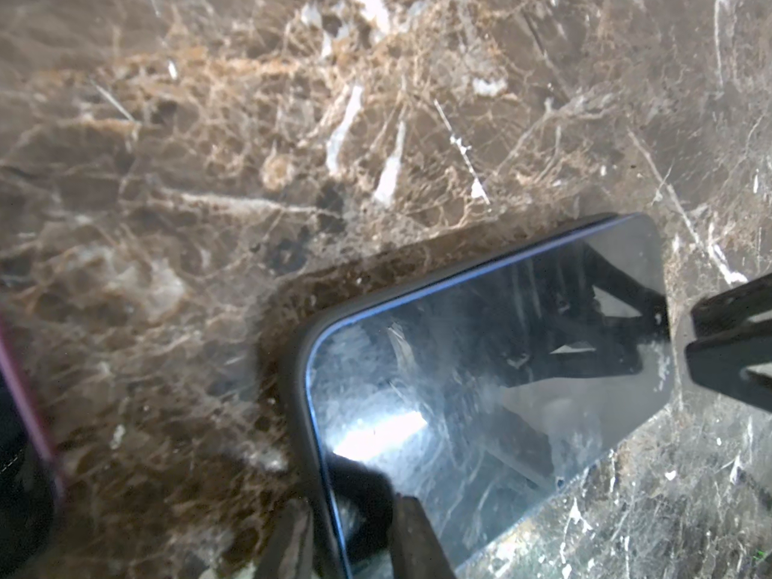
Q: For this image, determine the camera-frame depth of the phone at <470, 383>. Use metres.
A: Approximately 0.108 metres.
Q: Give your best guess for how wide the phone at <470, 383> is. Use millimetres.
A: Approximately 73 millimetres.
